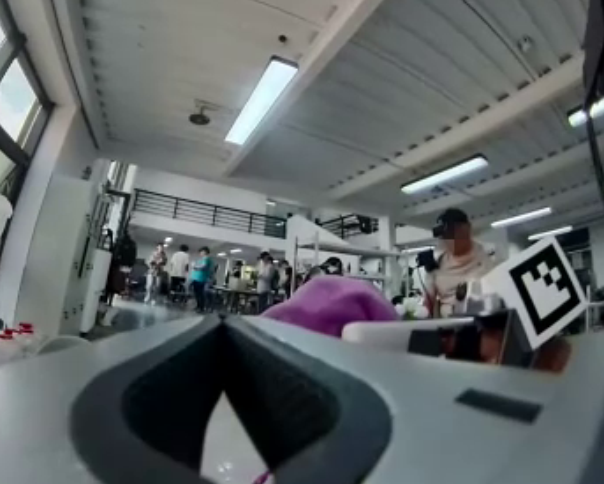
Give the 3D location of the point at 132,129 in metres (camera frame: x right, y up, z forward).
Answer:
(-2.100, 1.405, 2.695)

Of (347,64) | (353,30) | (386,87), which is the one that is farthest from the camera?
(386,87)

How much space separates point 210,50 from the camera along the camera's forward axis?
1653 mm

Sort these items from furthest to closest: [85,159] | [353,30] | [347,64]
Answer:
[85,159] > [347,64] > [353,30]

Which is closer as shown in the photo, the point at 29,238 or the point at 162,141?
the point at 29,238

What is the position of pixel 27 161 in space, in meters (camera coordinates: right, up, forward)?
(-2.381, 0.629, 1.465)

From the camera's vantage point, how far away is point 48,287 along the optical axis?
157.8cm

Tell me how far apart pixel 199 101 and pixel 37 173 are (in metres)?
1.747

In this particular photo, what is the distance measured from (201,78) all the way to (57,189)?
168.7 cm

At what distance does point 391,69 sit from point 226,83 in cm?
145.1

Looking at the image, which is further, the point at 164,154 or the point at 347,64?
the point at 164,154

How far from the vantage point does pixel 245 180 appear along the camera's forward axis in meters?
3.923

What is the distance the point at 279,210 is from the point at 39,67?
13.808ft

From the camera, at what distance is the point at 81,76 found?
149.5 centimetres

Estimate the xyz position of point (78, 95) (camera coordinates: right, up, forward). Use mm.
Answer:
(-2094, 1371, 1696)

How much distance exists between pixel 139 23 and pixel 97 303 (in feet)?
10.344

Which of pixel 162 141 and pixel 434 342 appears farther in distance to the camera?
pixel 162 141

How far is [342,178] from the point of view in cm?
421.7

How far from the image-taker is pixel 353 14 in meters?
1.306

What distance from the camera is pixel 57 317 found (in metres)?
1.599

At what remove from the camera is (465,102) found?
2.339 meters

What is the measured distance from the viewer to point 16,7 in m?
0.618

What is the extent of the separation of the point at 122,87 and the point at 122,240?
2.234 m
